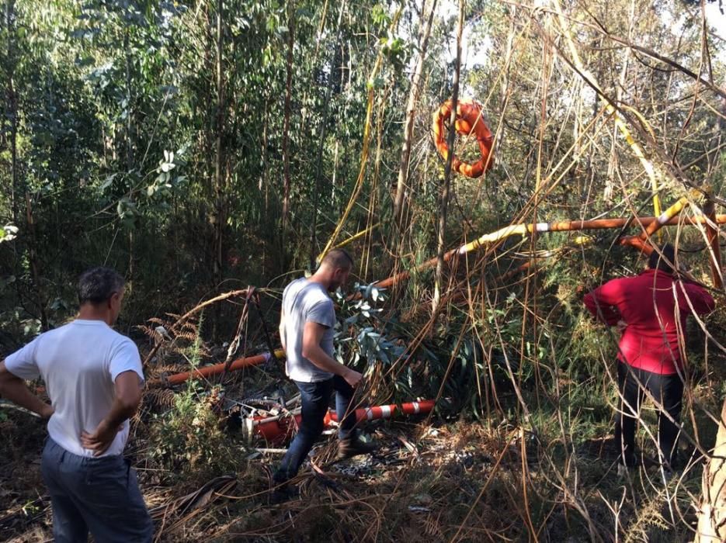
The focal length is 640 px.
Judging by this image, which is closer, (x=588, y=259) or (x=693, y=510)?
(x=693, y=510)

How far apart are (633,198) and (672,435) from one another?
3.09 metres

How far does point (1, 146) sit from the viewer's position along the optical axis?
6141 millimetres

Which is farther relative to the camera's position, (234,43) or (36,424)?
(234,43)

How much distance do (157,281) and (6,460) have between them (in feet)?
9.43

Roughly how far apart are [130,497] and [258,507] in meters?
1.26

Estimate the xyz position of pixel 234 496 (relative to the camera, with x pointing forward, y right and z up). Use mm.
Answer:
(3830, -766, -1340)

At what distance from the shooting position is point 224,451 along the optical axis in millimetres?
4059

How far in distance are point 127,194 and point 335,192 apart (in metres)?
2.61

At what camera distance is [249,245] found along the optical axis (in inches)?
294

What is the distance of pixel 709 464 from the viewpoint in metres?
1.92

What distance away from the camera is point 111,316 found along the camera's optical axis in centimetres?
259

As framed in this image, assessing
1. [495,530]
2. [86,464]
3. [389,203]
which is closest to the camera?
[86,464]

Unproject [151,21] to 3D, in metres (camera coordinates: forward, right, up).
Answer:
(5.75, -1.89, 2.23)

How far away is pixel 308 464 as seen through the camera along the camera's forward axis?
13.8 feet

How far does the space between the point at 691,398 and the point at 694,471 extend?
10.1 feet

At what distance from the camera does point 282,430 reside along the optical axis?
183 inches

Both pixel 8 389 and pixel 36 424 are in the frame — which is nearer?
pixel 8 389

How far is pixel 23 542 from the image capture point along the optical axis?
139 inches

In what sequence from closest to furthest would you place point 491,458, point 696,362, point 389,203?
point 491,458
point 696,362
point 389,203

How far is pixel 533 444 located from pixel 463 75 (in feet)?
9.70

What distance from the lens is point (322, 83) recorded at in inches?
334

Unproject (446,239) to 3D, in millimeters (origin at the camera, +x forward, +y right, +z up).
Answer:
(6691, 870, 334)
